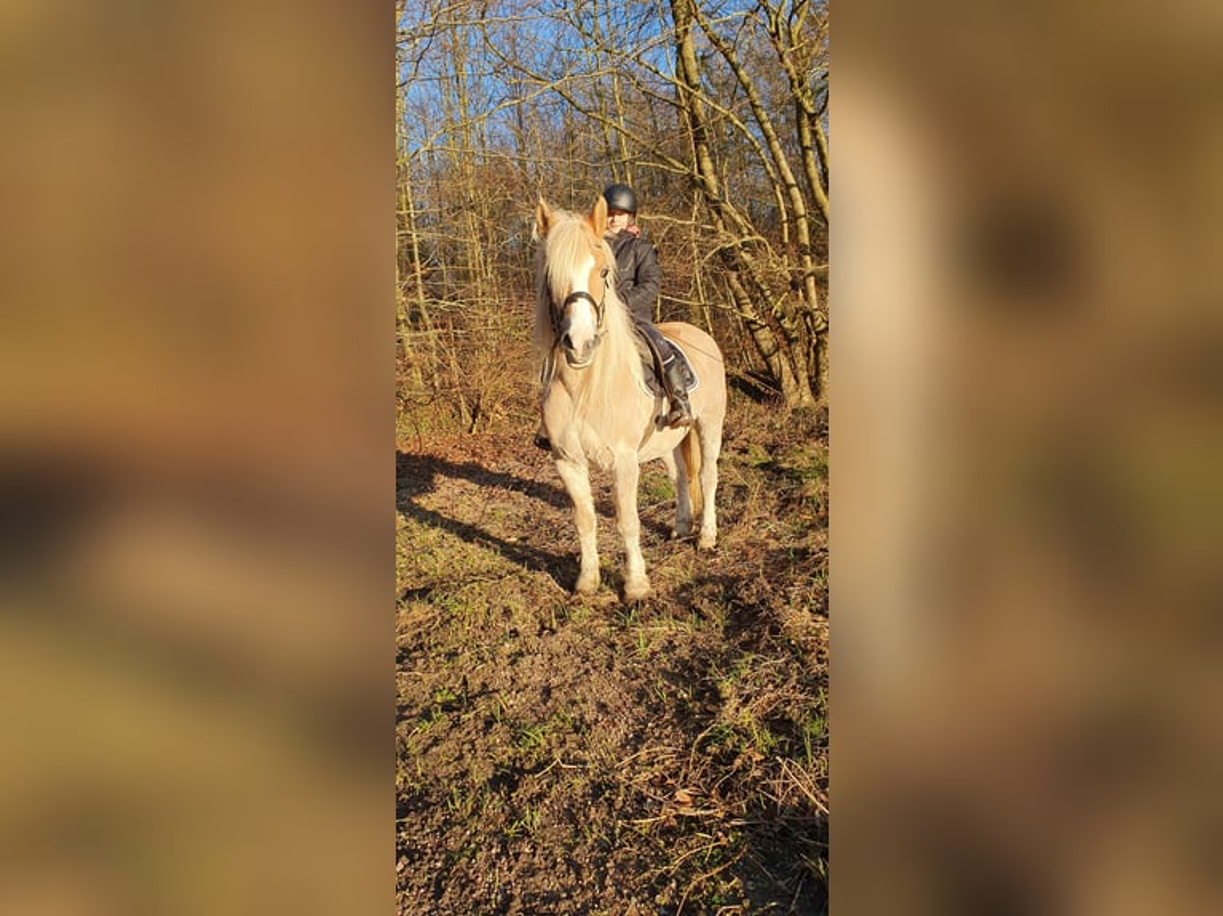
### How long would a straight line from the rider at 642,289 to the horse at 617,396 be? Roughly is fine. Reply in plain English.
Around 0.9 m, point to point.

